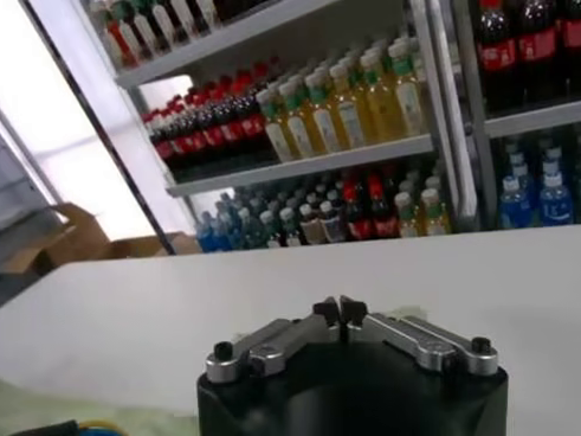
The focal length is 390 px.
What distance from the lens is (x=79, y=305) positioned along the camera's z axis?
22.49 inches

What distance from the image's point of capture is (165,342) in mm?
404

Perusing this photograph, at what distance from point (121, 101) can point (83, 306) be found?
1.802m

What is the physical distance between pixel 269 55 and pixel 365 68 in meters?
0.487

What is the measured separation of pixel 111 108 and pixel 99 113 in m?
0.098

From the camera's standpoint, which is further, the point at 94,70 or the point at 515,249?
the point at 94,70

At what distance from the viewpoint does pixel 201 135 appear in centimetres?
114.9

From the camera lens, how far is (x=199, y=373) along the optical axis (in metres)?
0.341

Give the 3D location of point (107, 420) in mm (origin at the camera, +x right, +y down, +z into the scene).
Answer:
(-151, 167, 335)

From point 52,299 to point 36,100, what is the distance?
2.197m

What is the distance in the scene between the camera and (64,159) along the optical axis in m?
2.544

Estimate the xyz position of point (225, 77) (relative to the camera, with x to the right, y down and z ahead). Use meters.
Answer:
(-0.204, -0.447, 1.262)

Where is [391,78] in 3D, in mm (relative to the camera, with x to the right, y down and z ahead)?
(226, -310, 847)

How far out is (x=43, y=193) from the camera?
282.7 centimetres

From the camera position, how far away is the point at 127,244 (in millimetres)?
2647

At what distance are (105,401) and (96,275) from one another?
0.330 meters

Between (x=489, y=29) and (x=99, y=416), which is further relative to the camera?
(x=489, y=29)

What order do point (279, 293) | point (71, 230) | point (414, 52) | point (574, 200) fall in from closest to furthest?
point (279, 293) → point (414, 52) → point (574, 200) → point (71, 230)

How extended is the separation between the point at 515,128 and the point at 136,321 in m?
0.749

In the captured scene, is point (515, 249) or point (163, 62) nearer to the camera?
point (515, 249)

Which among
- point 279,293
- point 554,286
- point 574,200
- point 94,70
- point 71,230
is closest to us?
point 554,286

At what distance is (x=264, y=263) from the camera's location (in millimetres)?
464

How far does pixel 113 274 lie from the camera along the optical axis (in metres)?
0.626
